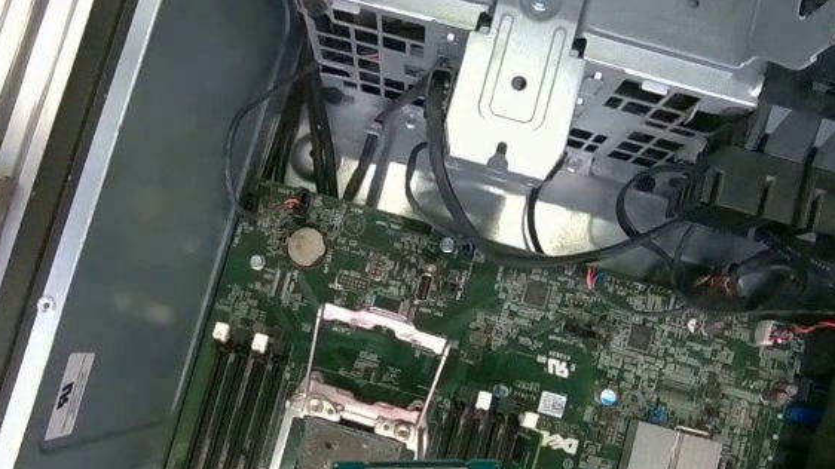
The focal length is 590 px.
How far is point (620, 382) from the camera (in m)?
0.305
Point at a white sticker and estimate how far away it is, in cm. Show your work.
Pixel: (69, 397)
Endpoints: (57, 437), (82, 353)
Span in pixels = √((82 - 57)² + (437 - 353)²) = 88 px
Physical span ≈ 3.0 cm
Depth = focal length · physical span / span in pixels = 590 · 3.0 / 88 = 20.1 cm
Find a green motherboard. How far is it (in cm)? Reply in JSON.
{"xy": [563, 388], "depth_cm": 30.5}
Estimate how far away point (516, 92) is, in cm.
23.3
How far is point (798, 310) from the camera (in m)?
0.298
